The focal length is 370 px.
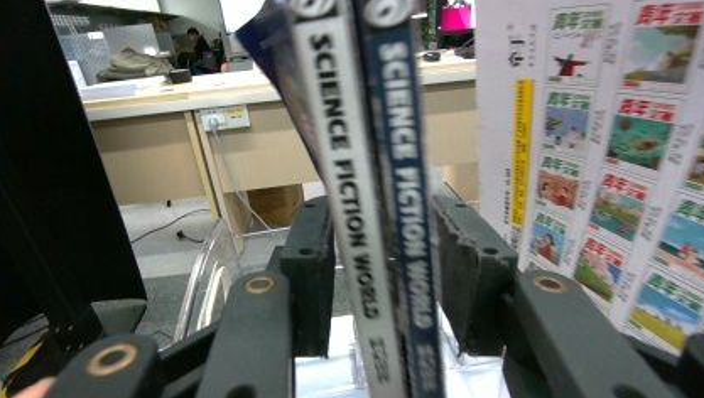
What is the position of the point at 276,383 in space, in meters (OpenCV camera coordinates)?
(-0.010, 0.024, 0.048)

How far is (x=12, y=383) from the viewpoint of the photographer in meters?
1.075

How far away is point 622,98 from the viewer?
159 mm

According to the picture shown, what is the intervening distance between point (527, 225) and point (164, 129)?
1394 mm

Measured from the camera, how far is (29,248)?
1.003 metres

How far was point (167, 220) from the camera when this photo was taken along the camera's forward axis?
205.8 centimetres

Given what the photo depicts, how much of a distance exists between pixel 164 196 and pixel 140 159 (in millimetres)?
174

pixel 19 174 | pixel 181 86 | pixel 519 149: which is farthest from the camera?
pixel 181 86

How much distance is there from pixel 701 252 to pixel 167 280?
169.7 cm

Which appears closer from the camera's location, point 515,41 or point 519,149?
point 515,41

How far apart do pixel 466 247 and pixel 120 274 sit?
134.4cm

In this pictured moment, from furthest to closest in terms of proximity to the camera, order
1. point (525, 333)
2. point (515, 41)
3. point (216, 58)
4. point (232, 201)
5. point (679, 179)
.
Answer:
point (216, 58), point (232, 201), point (515, 41), point (679, 179), point (525, 333)

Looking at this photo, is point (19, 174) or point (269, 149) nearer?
point (19, 174)

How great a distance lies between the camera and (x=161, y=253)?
5.723ft

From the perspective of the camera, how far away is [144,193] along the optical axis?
1.449m

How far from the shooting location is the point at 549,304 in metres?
0.063

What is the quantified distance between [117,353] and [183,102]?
1.406 m

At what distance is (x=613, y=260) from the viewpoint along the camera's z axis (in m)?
0.181

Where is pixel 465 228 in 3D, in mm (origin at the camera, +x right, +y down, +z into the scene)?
(26, 7, 84)

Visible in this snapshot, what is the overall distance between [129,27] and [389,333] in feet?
17.523

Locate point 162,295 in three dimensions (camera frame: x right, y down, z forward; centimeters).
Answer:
(-75.3, 38.7, 144.3)

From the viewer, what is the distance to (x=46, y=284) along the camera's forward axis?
1061 mm

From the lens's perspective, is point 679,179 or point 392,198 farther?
point 679,179
